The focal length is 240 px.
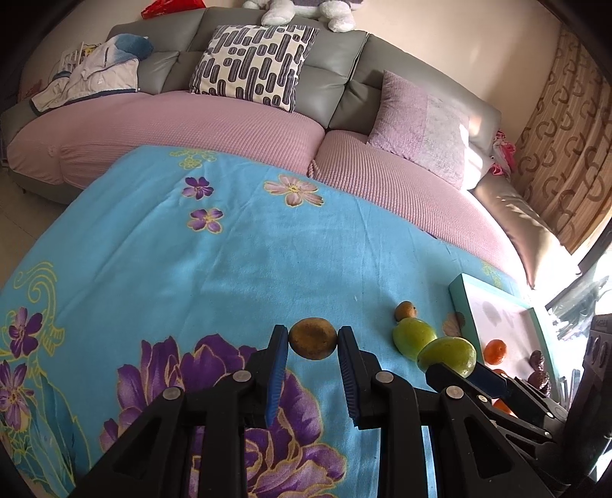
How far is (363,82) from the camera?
72.3 centimetres

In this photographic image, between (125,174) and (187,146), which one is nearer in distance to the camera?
(125,174)

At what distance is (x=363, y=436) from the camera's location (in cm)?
14.9

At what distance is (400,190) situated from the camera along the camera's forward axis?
1.522 ft

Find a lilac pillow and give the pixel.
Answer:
(421,123)

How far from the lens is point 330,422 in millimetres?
151

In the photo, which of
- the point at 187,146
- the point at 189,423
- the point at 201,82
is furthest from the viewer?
the point at 201,82

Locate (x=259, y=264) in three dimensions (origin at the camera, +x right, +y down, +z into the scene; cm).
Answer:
(-5.0, -0.5, 22.4)

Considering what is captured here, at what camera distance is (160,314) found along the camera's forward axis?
15.7 cm

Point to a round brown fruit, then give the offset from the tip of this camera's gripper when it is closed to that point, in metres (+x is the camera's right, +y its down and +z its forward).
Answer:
[313,339], offset (0.002, 0.000, -0.015)

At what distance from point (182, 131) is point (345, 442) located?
1.839ft

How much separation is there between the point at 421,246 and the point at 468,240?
0.226 m

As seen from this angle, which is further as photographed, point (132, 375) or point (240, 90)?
point (240, 90)

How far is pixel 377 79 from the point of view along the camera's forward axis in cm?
69.8

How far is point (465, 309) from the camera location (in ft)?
0.847

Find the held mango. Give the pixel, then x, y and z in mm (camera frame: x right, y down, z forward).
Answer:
(448, 354), at (102, 63, 145)

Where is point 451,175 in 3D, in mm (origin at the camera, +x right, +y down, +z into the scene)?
(488, -329, 658)

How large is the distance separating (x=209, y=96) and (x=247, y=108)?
0.168 meters

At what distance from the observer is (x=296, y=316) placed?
0.668 ft

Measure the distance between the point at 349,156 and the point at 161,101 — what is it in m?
0.600
